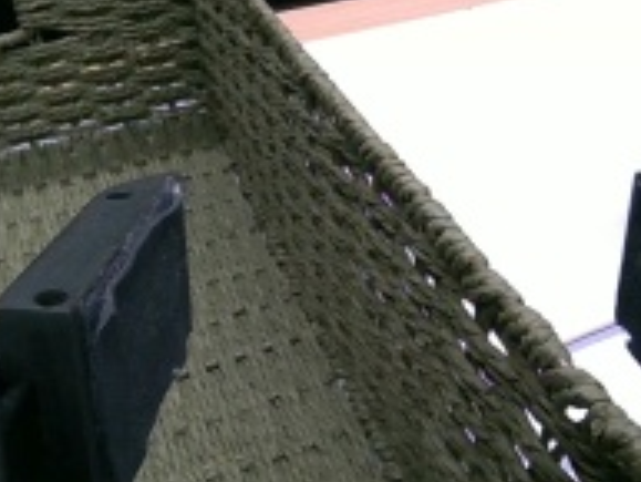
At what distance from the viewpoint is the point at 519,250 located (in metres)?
0.338

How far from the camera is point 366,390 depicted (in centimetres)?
25.1

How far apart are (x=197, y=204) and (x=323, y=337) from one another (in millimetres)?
114

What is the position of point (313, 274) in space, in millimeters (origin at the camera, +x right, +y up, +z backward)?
(-2, -13, -278)

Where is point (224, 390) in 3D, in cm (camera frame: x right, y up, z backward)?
(-3.6, -5.6, -27.4)

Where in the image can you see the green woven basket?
(390, 204)

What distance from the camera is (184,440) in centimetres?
25.9

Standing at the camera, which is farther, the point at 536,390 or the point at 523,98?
the point at 523,98

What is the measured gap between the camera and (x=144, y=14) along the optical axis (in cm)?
37.7

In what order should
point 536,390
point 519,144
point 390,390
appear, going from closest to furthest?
point 536,390 < point 390,390 < point 519,144

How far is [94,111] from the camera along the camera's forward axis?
399 mm

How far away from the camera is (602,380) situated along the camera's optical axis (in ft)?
0.916

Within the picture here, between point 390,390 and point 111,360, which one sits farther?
point 390,390

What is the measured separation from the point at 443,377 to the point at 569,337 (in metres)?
0.134

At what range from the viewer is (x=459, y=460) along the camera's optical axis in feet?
0.614

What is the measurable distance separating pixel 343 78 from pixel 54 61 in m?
0.179

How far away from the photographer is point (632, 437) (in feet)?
0.400

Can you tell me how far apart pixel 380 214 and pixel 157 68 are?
0.785 feet
